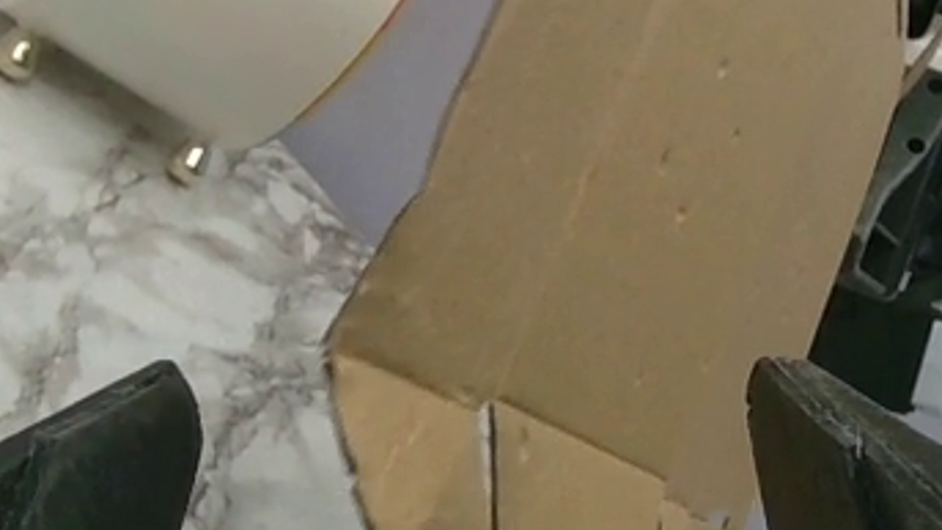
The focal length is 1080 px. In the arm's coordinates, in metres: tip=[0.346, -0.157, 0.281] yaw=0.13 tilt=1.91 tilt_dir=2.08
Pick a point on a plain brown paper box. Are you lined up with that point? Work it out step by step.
Plain brown paper box: at (613, 251)
Spot straight below the gripper: (426, 423)
Offset right in the image ≈ 0.017 m
Offset up in the image ≈ 0.050 m
Image right, in the arm's axes = (cos(yaw), sin(yaw)) = (cos(0.13), sin(0.13)) = (0.992, 0.130)
Image up, in the arm's axes = (-sin(yaw), cos(yaw)) = (-0.130, 0.992)
Move = offset right * image right + offset up * image up = 0.017 * (0.992, 0.130) + 0.050 * (-0.130, 0.992) = (0.010, 0.052) m
Target = tip + move = (0.346, -0.157) + (0.010, 0.052) = (0.356, -0.105) m
Length of the move = sqrt(0.010^2 + 0.052^2) = 0.053 m
Lined up (within 0.02 m)? 0.053 >= 0.02, so no
